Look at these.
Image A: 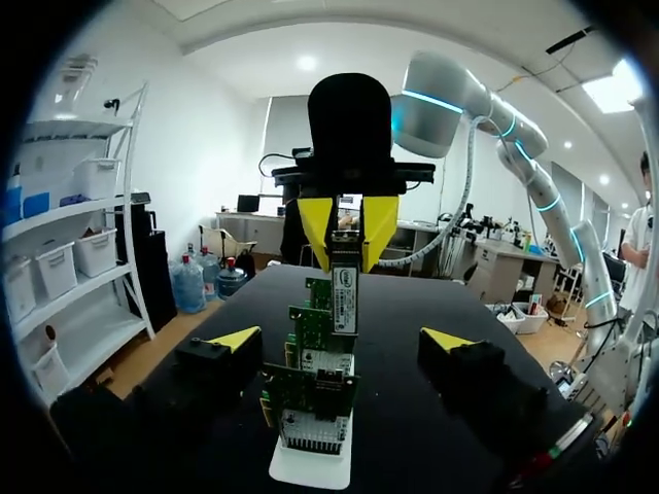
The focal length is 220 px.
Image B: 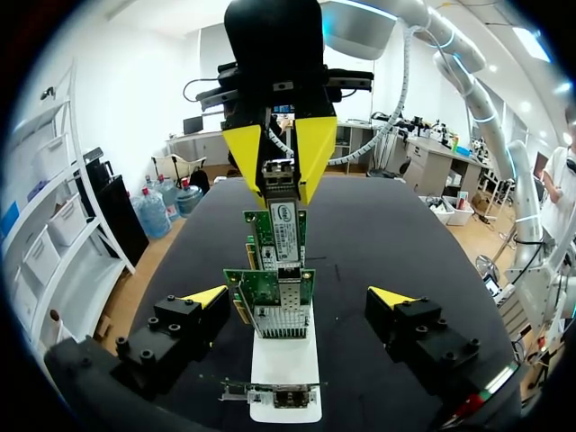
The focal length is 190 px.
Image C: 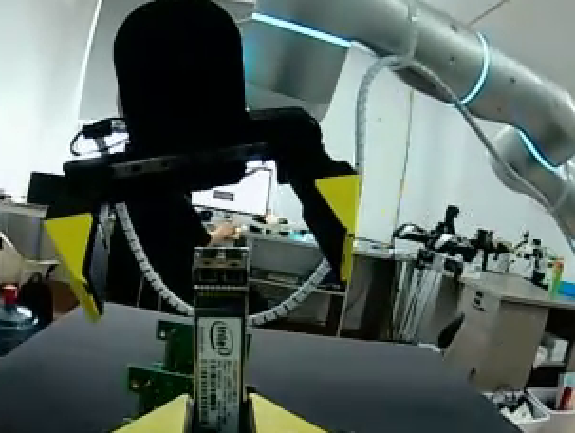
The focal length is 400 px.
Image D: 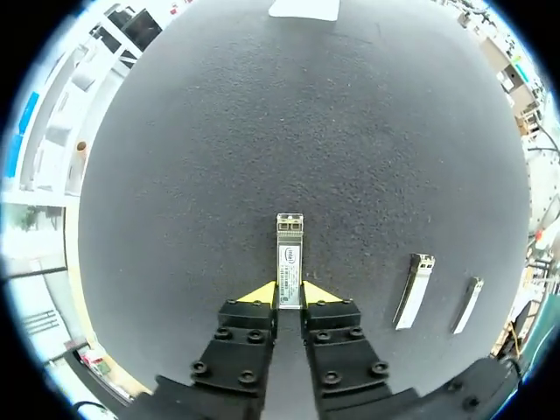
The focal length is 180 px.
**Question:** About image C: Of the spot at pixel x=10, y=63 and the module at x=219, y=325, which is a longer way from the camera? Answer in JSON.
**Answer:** {"answer": "spot at pixel x=10, y=63"}

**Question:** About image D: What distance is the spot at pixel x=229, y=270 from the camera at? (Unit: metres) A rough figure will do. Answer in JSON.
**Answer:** {"answer_m": 0.1}

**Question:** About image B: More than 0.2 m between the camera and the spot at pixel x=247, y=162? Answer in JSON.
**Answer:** {"answer": false}

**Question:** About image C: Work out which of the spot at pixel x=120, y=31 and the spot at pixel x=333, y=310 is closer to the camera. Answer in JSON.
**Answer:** {"answer": "spot at pixel x=120, y=31"}

